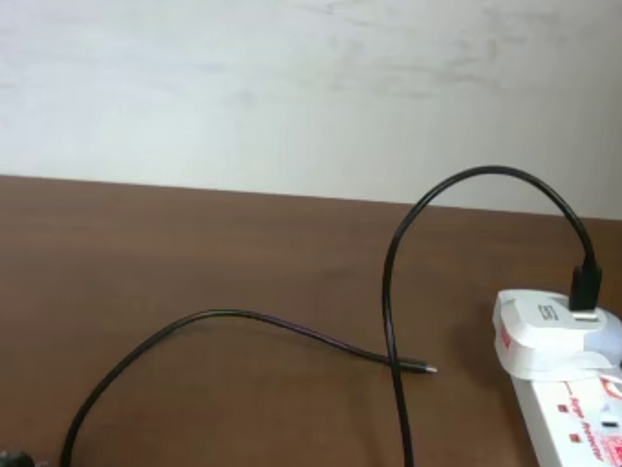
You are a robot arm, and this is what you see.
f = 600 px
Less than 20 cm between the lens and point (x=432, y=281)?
nope
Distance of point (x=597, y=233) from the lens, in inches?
approx. 22.8 in
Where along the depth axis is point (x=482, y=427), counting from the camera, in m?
approx. 0.339 m
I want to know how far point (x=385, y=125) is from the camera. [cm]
approx. 58.6 cm
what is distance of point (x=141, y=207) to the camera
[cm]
approx. 58.5 cm
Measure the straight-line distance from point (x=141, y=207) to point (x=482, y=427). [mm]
approx. 386 mm
